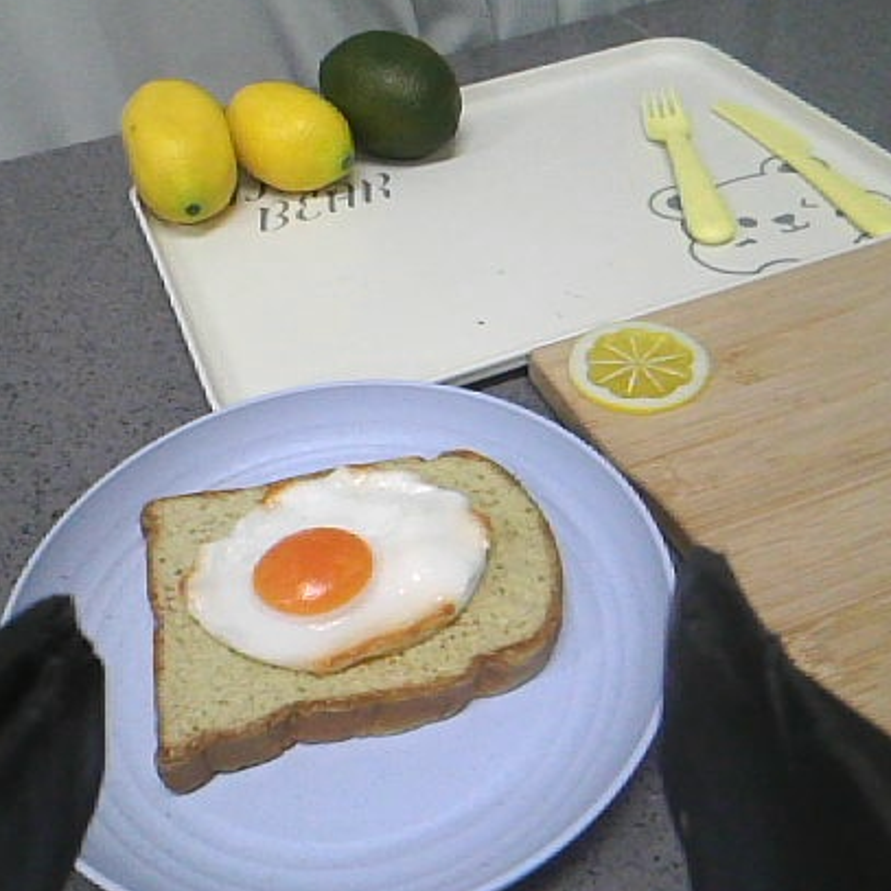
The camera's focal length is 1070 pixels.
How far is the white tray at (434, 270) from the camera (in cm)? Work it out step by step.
Real span ≈ 37.7 cm
Edge pixels: (181, 323), (833, 120)
Apparent span = sqrt((833 - 181)^2 + (323 - 120)^2) = 683 px
Distance from the camera = focal length * real span / apparent span = 1070 * 37.7 / 683 = 59.1 cm
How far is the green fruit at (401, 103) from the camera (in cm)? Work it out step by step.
Real span ≈ 7.8 cm
Edge pixels: (355, 35), (434, 151)
Apparent span = sqrt((434 - 355)^2 + (151 - 35)^2) = 140 px
Distance from the camera = focal length * real span / apparent span = 1070 * 7.8 / 140 = 59.6 cm
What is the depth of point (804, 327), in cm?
46.1
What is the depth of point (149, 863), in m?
0.314
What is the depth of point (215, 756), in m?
0.335
